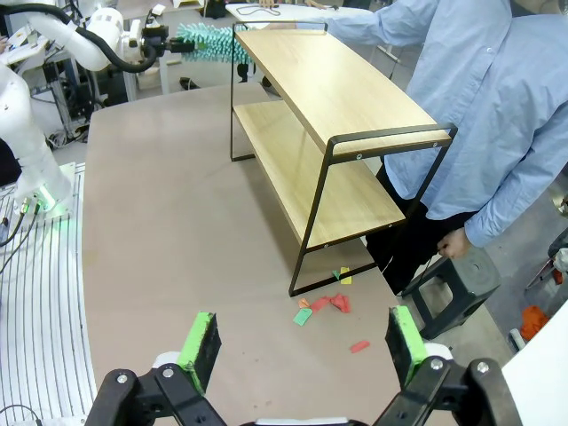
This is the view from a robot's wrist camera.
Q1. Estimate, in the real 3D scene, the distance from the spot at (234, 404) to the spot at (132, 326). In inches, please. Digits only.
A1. 9.1

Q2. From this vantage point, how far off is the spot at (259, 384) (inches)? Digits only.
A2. 19.2

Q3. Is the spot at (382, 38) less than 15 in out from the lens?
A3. no

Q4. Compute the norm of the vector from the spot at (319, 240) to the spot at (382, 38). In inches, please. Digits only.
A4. 24.6

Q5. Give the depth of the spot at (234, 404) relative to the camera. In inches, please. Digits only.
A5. 18.1

